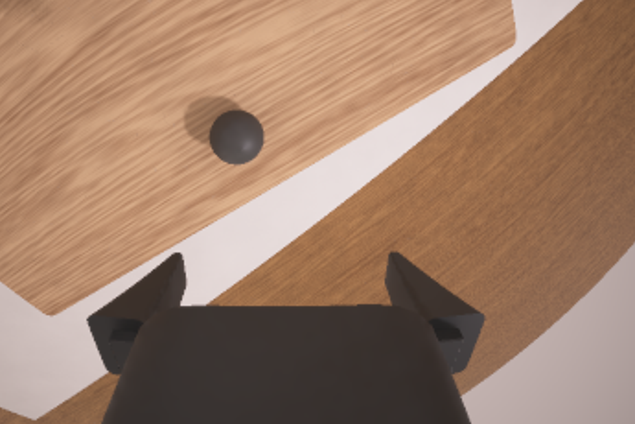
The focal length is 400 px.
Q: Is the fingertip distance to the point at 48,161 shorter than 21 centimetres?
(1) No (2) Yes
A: 1
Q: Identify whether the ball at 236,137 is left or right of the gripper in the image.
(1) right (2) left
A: 2
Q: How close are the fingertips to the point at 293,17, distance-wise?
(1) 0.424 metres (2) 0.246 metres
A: 2
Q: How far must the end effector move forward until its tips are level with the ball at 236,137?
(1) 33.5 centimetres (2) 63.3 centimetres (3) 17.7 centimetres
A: 3
